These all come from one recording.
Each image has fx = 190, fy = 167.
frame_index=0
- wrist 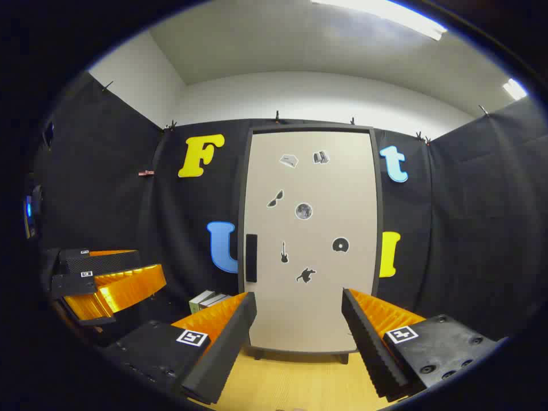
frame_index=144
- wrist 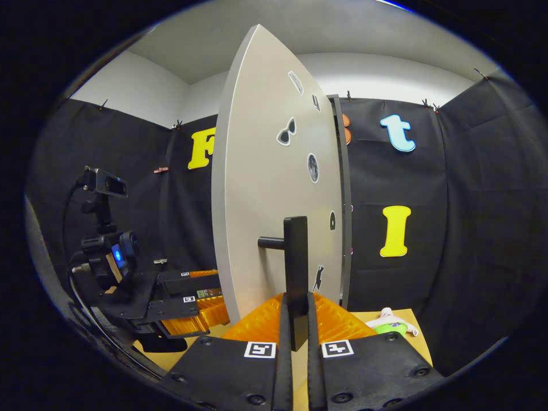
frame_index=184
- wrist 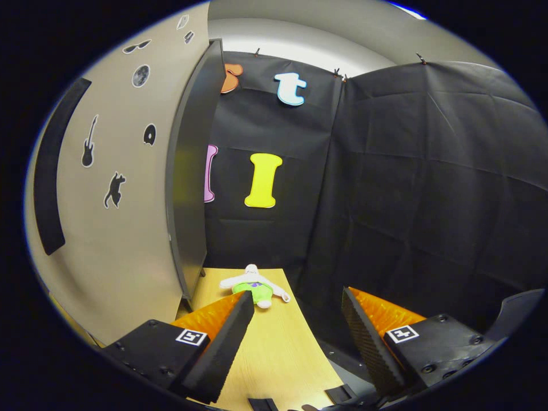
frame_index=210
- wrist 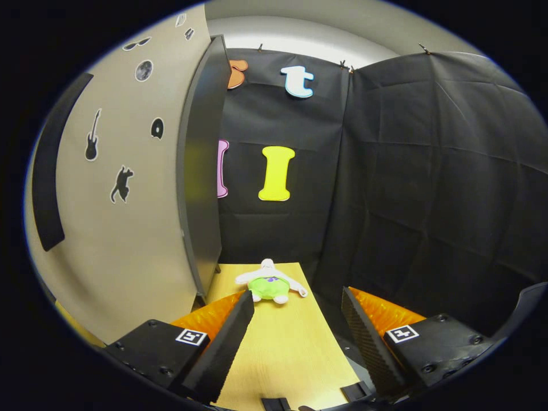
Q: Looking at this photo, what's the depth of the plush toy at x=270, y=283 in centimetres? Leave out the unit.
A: 55.9
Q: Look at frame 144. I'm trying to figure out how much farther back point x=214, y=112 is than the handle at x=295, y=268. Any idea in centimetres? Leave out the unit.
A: 114.0
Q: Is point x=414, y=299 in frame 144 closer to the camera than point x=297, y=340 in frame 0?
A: no
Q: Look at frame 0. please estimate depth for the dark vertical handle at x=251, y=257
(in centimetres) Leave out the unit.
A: 47.4
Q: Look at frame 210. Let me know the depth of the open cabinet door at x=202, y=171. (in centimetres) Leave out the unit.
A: 48.4
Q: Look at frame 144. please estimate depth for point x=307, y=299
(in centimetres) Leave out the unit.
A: 12.1
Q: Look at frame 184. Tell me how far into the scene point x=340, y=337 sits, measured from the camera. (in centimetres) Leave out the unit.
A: 84.7
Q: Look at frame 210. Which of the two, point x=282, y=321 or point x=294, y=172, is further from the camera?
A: point x=294, y=172
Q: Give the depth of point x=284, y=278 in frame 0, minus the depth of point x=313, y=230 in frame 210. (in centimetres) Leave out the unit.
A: -61.7
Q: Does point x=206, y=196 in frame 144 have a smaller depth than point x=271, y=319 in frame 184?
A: no
